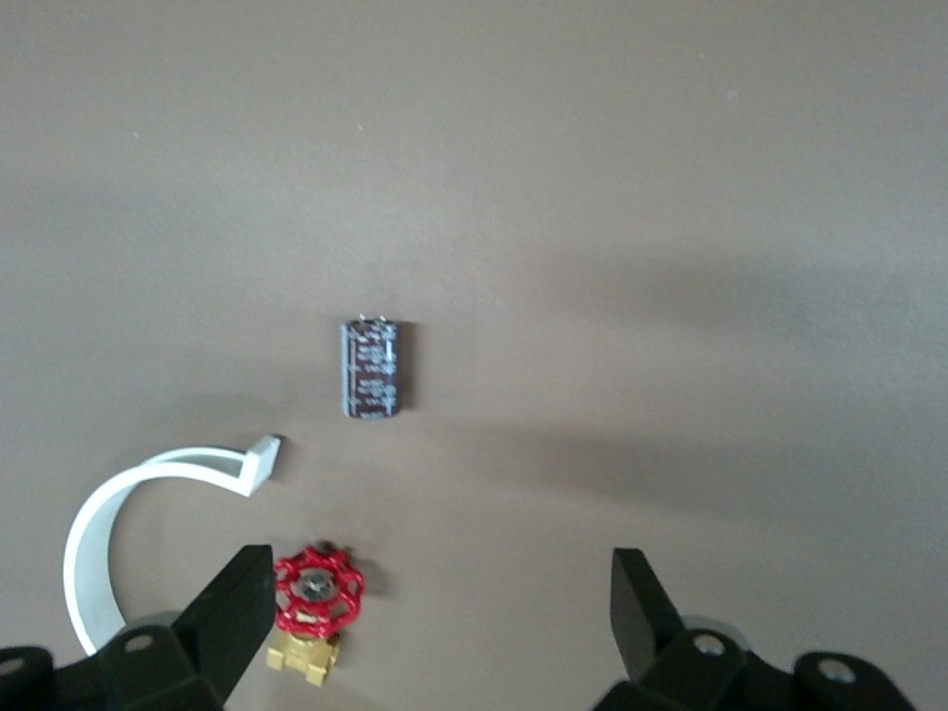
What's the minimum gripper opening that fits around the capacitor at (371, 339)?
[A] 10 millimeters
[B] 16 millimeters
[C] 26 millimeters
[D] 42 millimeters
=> C
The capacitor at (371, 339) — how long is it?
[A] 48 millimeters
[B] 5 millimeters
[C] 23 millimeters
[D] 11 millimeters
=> A
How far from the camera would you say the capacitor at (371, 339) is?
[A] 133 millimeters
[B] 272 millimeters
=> B
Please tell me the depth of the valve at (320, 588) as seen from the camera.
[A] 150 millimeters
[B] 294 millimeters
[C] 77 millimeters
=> B
